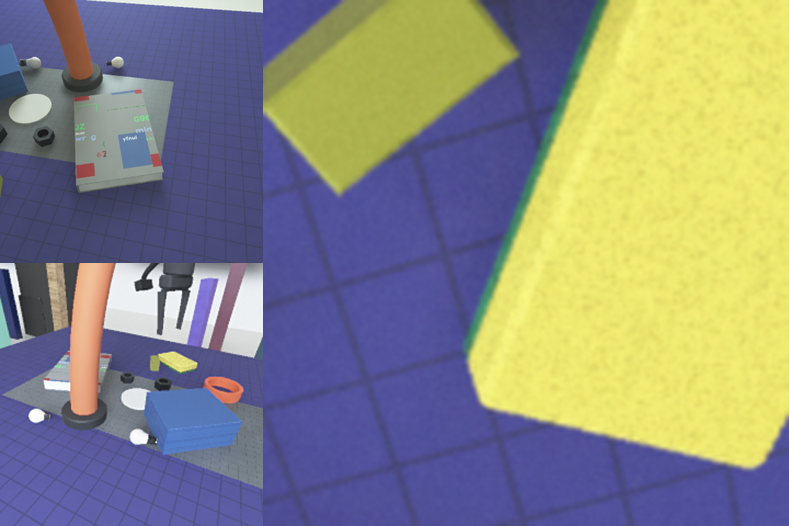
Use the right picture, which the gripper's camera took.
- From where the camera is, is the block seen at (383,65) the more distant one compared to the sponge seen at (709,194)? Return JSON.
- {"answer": false}
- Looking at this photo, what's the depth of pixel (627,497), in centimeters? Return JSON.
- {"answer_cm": 27.9}
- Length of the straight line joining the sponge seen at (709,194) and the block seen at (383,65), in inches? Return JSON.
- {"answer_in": 3.0}
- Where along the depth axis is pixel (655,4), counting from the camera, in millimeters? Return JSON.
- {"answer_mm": 195}
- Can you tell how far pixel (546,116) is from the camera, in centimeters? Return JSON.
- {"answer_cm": 22.6}
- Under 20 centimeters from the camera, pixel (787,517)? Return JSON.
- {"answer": false}
